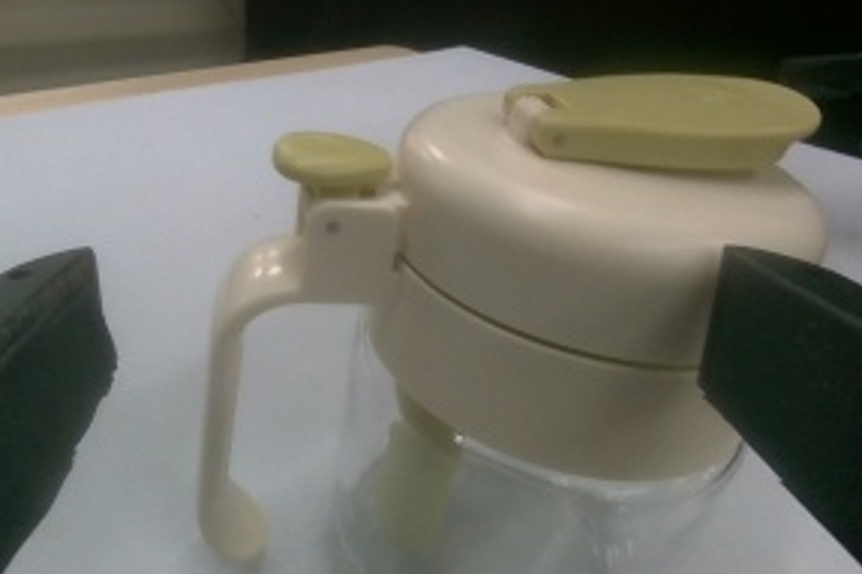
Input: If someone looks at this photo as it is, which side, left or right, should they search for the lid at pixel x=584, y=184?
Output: right
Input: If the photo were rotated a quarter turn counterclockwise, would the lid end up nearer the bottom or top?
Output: top
